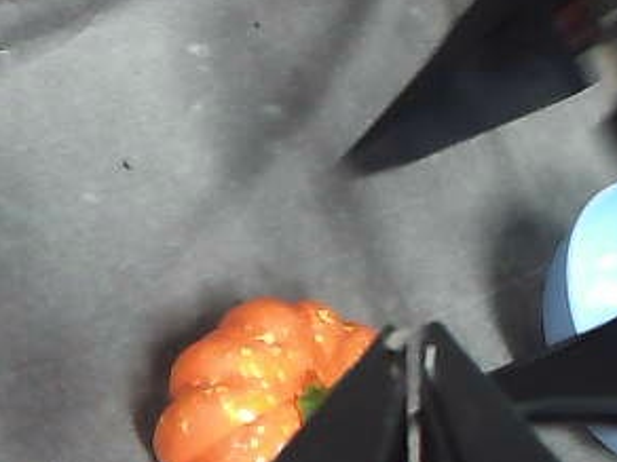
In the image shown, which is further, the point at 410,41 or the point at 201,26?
the point at 410,41

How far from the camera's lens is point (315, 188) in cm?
42.6

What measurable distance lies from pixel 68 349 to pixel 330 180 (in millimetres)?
133

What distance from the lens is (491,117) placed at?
0.282 m

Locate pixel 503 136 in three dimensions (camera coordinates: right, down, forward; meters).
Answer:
(0.099, -0.048, 0.480)

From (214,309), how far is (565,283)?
144mm

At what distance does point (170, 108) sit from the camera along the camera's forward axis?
1.369 feet

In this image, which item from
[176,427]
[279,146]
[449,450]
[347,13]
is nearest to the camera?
[449,450]

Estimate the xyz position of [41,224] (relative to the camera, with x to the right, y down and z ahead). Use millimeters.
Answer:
(-99, -3, 376)

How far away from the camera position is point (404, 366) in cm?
10.7

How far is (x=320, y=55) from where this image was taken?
0.459 meters

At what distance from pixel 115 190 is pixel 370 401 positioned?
30.8 cm

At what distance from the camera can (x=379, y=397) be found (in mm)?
99

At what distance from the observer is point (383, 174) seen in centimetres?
44.3

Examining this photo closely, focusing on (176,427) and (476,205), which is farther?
(476,205)

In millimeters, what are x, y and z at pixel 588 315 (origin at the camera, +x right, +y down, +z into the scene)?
(130, 40, 442)

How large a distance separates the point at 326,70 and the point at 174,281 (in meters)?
0.134

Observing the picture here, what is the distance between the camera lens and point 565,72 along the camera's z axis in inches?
10.46

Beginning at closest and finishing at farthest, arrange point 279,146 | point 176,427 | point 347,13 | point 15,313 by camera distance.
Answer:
point 176,427
point 15,313
point 279,146
point 347,13

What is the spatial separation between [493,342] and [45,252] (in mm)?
191

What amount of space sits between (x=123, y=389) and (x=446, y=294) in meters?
0.145

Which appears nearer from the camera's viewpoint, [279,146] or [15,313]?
[15,313]

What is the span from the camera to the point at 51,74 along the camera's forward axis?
0.403 m
